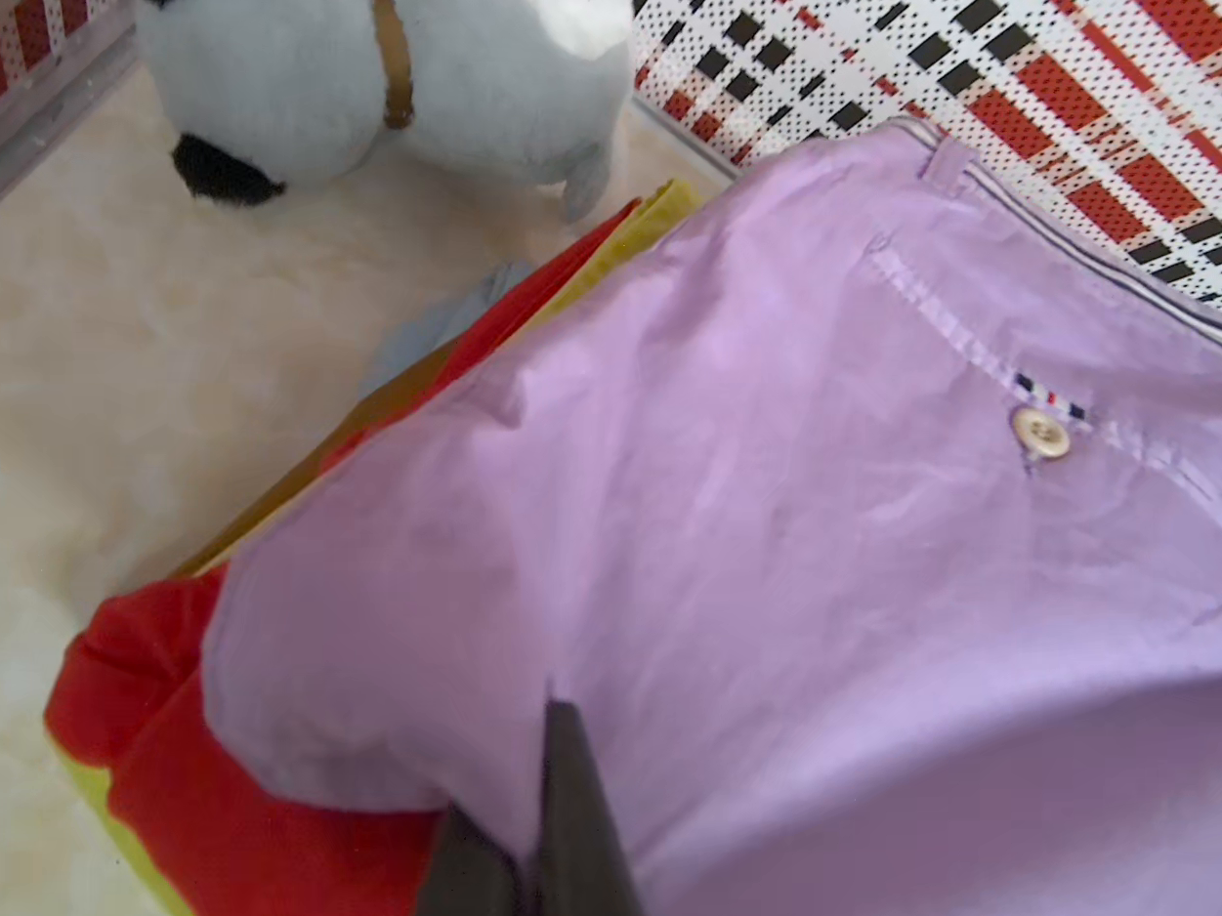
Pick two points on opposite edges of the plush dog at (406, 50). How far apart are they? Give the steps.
True span ≈ 22.3 cm
Edges: (153, 74), (628, 30)
Apparent span = √((628 − 153)² + (74 − 30)²) = 477 px
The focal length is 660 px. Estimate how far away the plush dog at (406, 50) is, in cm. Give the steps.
Distance = focal length × true span ÷ apparent span = 660 × 22.3 ÷ 477 = 30.9 cm
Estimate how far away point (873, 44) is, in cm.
47.3
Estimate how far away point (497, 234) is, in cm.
39.8
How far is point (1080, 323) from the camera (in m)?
0.228
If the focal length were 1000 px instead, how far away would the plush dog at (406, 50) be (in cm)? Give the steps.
Distance = focal length × true span ÷ apparent span = 1000 × 22.3 ÷ 477 = 46.8 cm
